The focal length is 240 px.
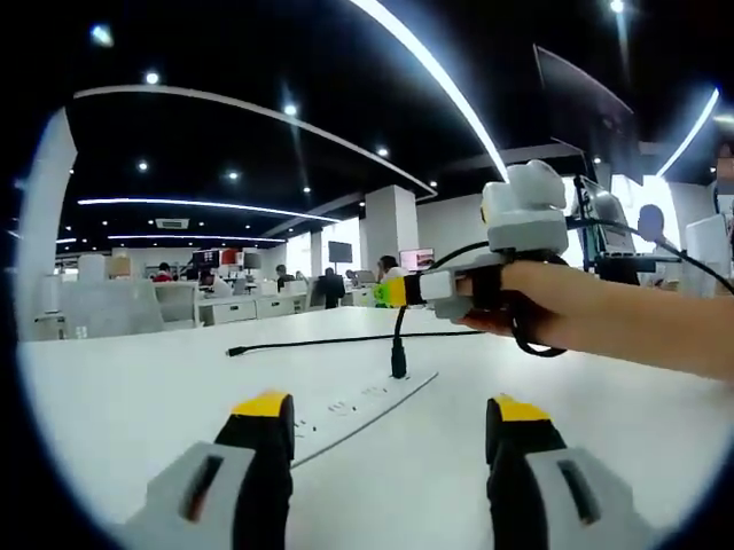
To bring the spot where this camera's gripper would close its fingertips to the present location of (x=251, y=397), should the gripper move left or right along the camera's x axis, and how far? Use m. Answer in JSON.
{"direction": "left", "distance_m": 0.130}

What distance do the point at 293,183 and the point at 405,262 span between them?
2629 mm

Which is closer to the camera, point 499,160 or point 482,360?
point 482,360

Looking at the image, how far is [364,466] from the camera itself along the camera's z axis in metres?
0.115

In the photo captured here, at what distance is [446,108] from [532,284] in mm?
3045

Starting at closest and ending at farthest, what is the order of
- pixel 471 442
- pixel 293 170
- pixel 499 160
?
pixel 471 442, pixel 499 160, pixel 293 170

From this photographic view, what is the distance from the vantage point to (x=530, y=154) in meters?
2.891

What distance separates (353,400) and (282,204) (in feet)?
18.536

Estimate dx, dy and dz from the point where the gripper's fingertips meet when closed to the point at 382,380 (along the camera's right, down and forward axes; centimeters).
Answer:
(0.1, 5.8, 12.4)

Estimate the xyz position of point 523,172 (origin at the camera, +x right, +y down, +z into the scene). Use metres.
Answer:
(0.107, -0.083, 0.149)

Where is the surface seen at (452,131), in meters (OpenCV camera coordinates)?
(0.945, -2.066, 2.771)

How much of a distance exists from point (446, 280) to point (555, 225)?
0.093m

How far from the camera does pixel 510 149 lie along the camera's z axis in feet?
9.478

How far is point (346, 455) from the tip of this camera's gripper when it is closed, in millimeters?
66

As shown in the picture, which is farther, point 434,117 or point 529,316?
point 434,117

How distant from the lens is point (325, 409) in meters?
0.186

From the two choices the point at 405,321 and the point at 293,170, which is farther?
the point at 293,170

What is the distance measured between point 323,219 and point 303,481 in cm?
621.7

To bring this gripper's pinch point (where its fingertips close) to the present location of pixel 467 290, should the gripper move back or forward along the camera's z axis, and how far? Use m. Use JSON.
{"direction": "forward", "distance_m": 0.051}

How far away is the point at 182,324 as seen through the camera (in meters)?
1.317

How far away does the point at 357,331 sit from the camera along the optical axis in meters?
0.513

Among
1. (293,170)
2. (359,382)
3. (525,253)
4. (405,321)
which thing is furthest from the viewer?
(293,170)

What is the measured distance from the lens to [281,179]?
3878 millimetres

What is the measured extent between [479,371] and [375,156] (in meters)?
3.481

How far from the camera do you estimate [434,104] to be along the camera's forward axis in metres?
2.226

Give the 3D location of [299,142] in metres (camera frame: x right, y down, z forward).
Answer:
(-1.190, -1.972, 2.884)

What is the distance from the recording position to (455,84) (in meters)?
1.492
